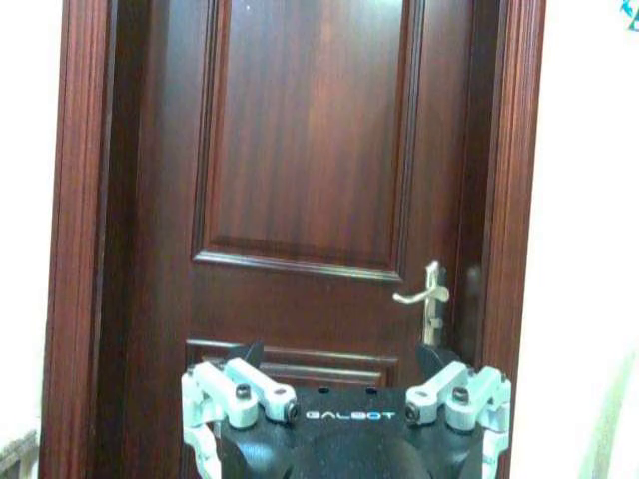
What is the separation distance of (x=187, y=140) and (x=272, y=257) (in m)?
0.249

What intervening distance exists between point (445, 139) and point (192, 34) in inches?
21.91

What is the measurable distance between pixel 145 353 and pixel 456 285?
65.4cm

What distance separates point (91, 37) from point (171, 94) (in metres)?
0.142

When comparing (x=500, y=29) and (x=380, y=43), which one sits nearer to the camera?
(x=500, y=29)

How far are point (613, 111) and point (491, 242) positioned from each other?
32.0 centimetres

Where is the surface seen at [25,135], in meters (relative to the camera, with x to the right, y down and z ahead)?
(-0.524, -0.133, 0.573)

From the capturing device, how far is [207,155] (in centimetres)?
67.1

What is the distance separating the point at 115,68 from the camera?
571 millimetres

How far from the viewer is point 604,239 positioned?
2.104 feet

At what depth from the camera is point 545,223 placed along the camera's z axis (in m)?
0.634

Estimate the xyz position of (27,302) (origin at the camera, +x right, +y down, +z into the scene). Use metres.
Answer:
(-0.520, 0.087, 0.570)

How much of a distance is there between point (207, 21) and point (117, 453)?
2.215ft

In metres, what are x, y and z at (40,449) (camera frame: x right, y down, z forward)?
(-0.477, 0.269, 0.546)

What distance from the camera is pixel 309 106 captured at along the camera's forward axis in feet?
2.264

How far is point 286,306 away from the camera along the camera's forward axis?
68.1 cm

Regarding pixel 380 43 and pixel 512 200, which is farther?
pixel 380 43

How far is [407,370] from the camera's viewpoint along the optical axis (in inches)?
27.64

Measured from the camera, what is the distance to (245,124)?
68.0 centimetres

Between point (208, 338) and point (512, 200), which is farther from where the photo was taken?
point (208, 338)

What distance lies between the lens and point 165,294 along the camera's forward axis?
2.174 ft
